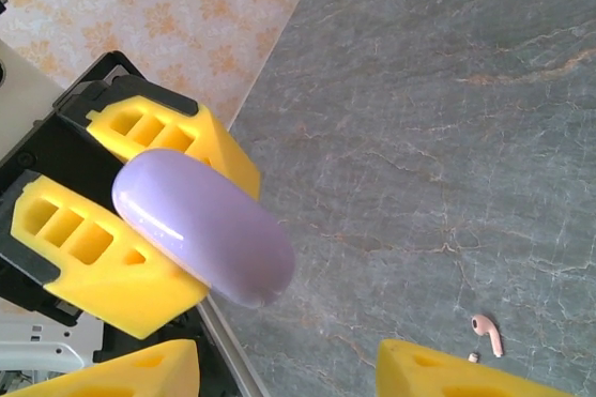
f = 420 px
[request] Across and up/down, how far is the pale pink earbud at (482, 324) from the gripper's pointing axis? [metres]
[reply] Right 0.150 m, then down 0.153 m
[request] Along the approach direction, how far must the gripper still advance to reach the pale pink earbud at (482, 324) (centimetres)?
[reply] 17.7 cm
